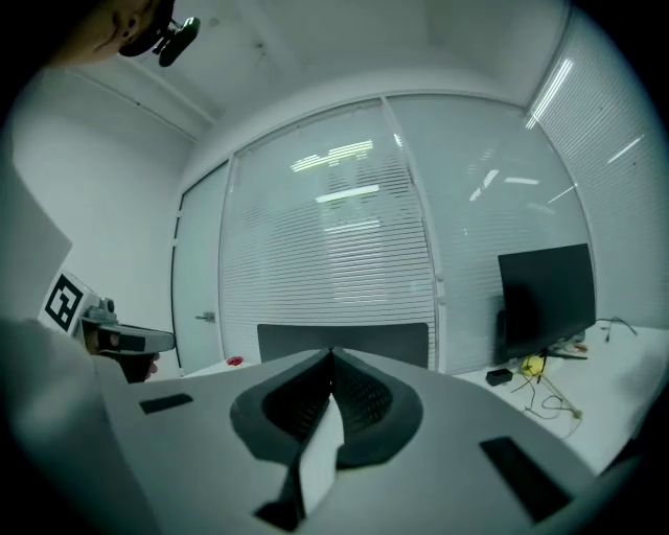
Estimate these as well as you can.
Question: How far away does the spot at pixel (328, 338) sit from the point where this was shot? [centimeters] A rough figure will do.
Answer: 63 cm from the camera.

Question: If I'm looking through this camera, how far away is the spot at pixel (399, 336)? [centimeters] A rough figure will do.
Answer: It's roughly 55 cm from the lens.

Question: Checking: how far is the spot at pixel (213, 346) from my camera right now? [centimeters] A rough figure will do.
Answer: Looks like 89 cm.

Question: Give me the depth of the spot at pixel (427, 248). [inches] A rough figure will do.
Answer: It's about 23 in away.

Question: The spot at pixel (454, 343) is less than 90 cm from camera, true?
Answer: Yes.

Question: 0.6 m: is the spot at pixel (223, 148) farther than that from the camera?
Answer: Yes.

